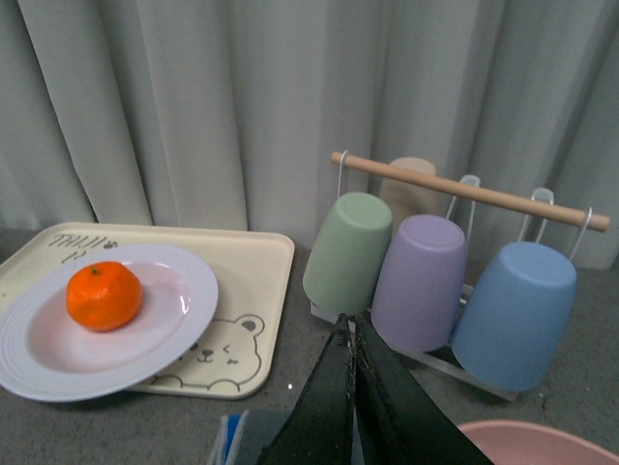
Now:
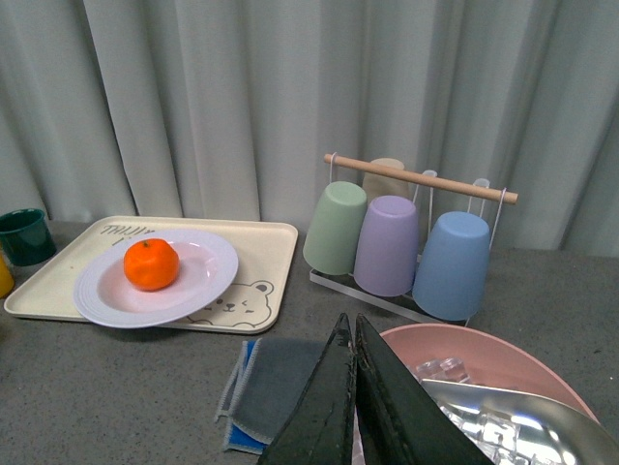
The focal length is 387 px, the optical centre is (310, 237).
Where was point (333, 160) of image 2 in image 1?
[343, 161]
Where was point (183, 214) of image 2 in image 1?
[152, 221]
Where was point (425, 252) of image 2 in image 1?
[476, 296]
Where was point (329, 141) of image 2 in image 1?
[335, 137]
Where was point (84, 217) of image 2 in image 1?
[30, 223]
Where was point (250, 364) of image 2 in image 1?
[232, 458]
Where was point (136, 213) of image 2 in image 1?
[95, 219]
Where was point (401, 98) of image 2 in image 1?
[431, 79]
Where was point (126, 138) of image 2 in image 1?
[72, 127]
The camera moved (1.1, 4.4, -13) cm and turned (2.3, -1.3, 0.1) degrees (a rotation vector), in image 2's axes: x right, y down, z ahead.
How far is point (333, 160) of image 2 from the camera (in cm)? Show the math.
Match in image 1: (343, 161)
Lens distortion: small
Corrected for the turn = (343, 161) rotated by (-2.3, 1.3, -0.1) degrees = (351, 177)
Disparity in x = 351 - 333 = 18 px
Pixels from centre = 351 - 310 = 41 px
Depth = (focal length * move right - pixels from centre * move ahead) / disparity = (387 * 1.1 - 41 * (-13)) / 18 = (425.7 - (-533)) / 18 = 958.7 / 18 = 53.3 cm
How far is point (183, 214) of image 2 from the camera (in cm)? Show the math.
Match in image 1: (152, 221)
Lens distortion: small
Corrected for the turn = (152, 221) rotated by (-2.3, 1.3, -0.1) degrees = (162, 237)
Disparity in y = 237 - 214 = 23 px
Pixels from centre = 237 - 237 = 0 px
Depth = (focal length * move down - pixels from centre * move ahead) / disparity = (387 * 4.4 - 0 * (-13)) / 23 = (1702.8 - 0) / 23 = 1702.8 / 23 = 74.0 cm
